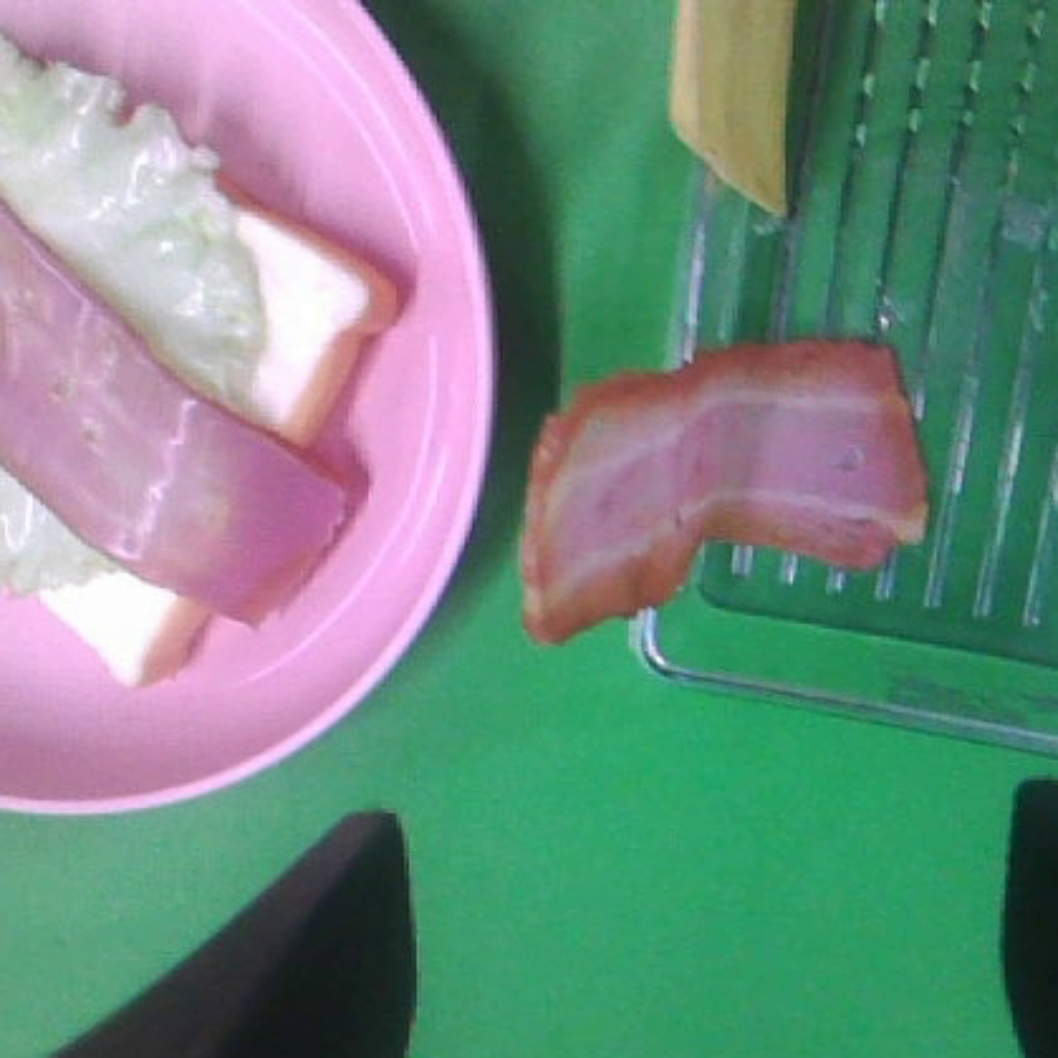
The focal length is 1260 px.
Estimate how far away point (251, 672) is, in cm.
29.9
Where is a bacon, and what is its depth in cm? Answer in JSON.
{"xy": [160, 478], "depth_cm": 27.0}
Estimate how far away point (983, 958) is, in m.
0.301
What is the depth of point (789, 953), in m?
0.307
